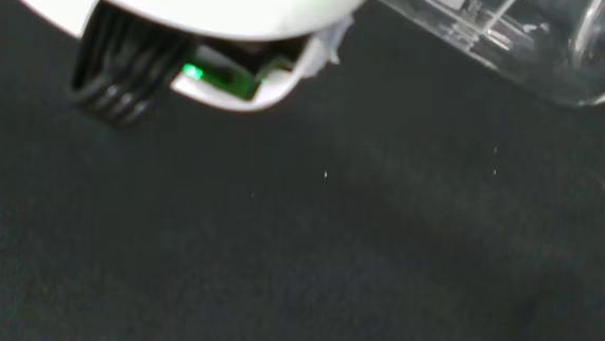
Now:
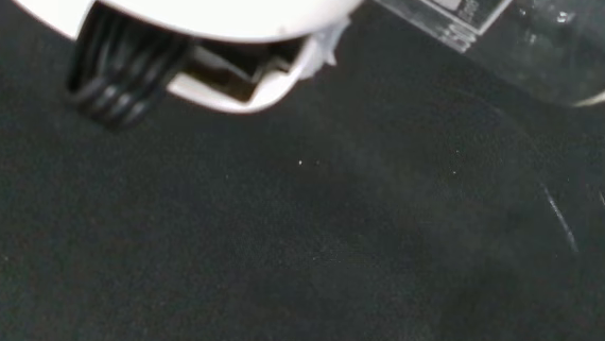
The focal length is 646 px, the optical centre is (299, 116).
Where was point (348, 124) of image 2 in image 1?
[374, 131]
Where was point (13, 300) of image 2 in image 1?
[56, 328]
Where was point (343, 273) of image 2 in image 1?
[381, 286]
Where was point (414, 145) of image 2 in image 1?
[446, 145]
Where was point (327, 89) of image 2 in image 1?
[348, 98]
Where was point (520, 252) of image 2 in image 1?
[579, 252]
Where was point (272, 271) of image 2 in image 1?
[306, 287]
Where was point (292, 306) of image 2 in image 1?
[330, 323]
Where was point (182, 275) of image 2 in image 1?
[215, 296]
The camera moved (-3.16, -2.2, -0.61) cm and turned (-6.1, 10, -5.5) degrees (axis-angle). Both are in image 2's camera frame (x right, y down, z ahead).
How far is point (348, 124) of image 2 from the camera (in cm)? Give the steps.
Match in image 1: (374, 131)
Lens distortion: small
Corrected for the turn = (374, 131) rotated by (6.1, -10, 5.5) degrees = (263, 64)
Parallax in x = 263 - 348 = -85 px
Pixels from centre = 263 - 299 = -36 px
Depth = (focal length * move right - pixels from centre * move ahead) / parallax = (646 * (-3.16) - (-36) * (-0.61)) / (-85) = (-2041.36 - 21.96) / (-85) = -2063.32 / (-85) = 24.3 cm
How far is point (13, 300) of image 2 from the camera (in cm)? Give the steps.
Match in image 1: (56, 328)
Lens distortion: small
Corrected for the turn = (56, 328) rotated by (6.1, -10, 5.5) degrees = (-92, 238)
Parallax in x = -92 - 13 = -105 px
Pixels from centre = -92 - 299 = -391 px
Depth = (focal length * move right - pixels from centre * move ahead) / parallax = (646 * (-3.16) - (-391) * (-0.61)) / (-105) = (-2041.36 - 238.51) / (-105) = -2279.87 / (-105) = 21.7 cm
